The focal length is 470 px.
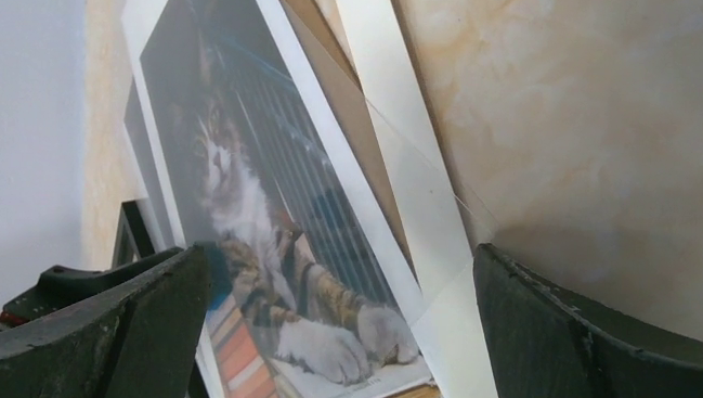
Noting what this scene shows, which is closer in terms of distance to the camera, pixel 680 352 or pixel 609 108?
pixel 680 352

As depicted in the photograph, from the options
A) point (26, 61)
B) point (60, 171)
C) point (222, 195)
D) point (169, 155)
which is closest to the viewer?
point (222, 195)

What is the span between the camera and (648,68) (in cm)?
10.5

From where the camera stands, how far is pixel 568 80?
119mm

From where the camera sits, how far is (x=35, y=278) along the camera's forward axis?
2.968 ft

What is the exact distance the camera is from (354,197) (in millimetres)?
195

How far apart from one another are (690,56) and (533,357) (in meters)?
0.07

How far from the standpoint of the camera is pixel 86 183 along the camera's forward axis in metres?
0.70

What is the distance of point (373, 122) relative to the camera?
179 mm

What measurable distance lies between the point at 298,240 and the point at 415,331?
8.3 centimetres

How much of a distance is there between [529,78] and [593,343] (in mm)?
76

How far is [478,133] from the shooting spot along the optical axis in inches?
5.63

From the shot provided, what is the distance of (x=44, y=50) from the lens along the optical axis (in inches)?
21.90

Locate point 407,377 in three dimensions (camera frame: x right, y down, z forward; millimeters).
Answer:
(23, 72, 189)

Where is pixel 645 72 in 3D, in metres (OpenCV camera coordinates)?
(0.067, -0.029, 0.105)

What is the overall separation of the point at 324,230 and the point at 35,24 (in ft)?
1.68

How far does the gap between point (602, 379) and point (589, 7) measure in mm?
86

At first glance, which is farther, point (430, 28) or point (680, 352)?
point (430, 28)

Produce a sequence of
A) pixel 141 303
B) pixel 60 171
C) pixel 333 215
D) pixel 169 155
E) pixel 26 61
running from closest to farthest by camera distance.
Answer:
1. pixel 141 303
2. pixel 333 215
3. pixel 169 155
4. pixel 26 61
5. pixel 60 171

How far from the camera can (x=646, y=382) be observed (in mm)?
63

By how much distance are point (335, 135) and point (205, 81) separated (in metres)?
0.14

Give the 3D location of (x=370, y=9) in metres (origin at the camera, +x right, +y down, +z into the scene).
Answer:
(0.007, -0.069, 0.170)

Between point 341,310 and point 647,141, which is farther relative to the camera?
point 341,310
